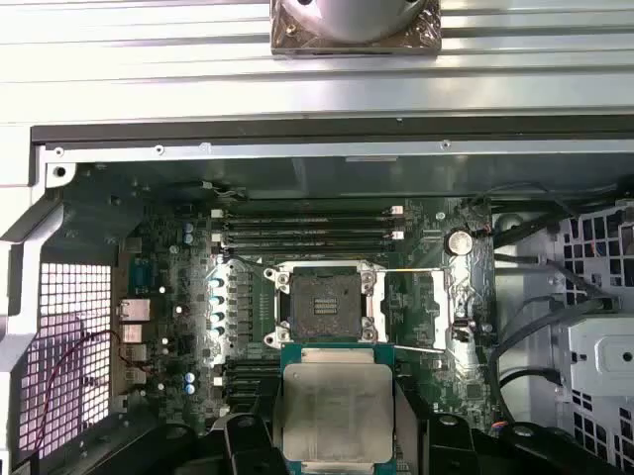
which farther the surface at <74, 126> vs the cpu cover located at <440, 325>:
the cpu cover located at <440, 325>
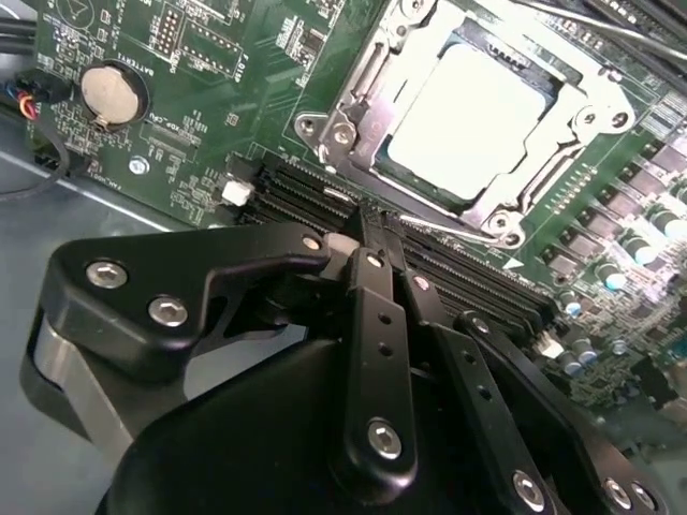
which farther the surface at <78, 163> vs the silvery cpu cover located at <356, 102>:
the surface at <78, 163>
